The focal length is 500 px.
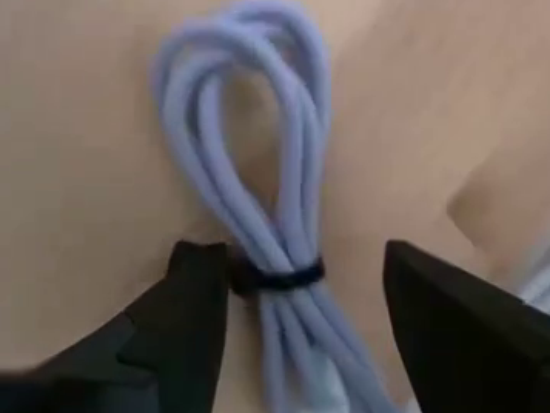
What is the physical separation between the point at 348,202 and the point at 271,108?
0.029m

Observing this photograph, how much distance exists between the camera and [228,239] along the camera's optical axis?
0.342ft

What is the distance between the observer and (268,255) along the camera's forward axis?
99 millimetres

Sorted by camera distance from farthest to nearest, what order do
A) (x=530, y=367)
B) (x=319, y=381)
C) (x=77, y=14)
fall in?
(x=319, y=381) > (x=77, y=14) > (x=530, y=367)

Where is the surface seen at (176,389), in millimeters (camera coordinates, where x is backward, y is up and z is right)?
(-71, -26, -14)

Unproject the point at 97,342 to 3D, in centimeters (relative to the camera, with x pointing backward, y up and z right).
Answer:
(-6.5, -1.8, -2.3)

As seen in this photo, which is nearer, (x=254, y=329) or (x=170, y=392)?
(x=170, y=392)

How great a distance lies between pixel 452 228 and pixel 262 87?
60 millimetres

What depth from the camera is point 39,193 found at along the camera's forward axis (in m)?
0.091

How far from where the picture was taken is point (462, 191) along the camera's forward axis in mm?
124

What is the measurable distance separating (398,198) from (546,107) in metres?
0.047

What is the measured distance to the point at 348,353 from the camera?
10.8 cm

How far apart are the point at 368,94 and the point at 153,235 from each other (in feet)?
0.181

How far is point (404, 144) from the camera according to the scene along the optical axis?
11.6 centimetres

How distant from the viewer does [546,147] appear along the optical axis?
0.426 feet

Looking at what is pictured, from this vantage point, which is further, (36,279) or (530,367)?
(36,279)

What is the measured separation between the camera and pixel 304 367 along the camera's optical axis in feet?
0.354
